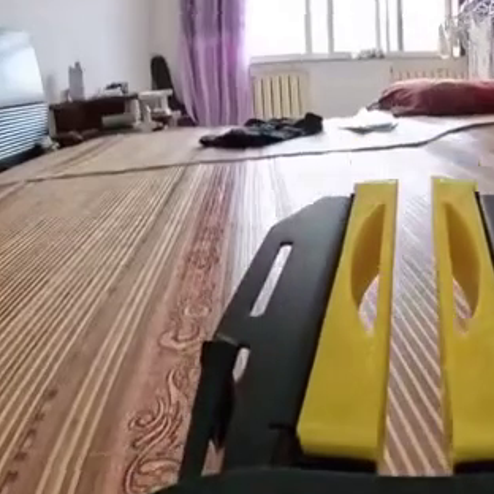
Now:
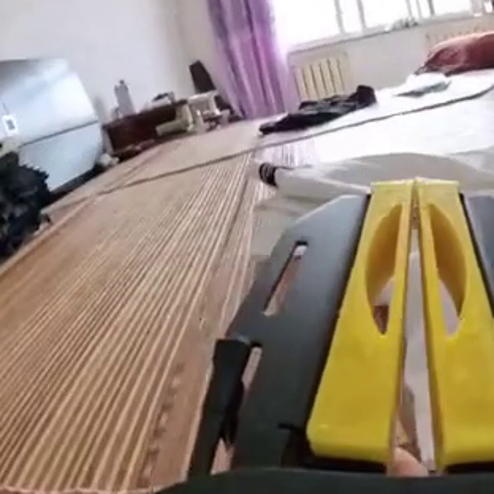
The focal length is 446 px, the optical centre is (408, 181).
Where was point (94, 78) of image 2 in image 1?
[50, 56]
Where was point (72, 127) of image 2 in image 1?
[18, 103]
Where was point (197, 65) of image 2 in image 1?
[158, 60]
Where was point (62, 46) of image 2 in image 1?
[26, 18]
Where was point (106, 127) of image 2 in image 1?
[54, 108]
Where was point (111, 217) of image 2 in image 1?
[36, 207]
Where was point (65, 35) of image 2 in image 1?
[32, 7]
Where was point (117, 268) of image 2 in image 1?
[25, 267]
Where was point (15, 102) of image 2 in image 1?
out of view
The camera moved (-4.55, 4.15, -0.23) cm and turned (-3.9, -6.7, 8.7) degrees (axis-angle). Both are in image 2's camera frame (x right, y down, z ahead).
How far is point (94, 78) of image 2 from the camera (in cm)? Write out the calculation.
Same point in image 1: (50, 56)
Lens distortion: too large to triangulate
Estimated depth ≈ 231.0 cm
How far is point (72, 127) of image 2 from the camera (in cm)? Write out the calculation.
Same point in image 1: (18, 103)
Lens distortion: too large to triangulate
Estimated depth ≈ 188.1 cm
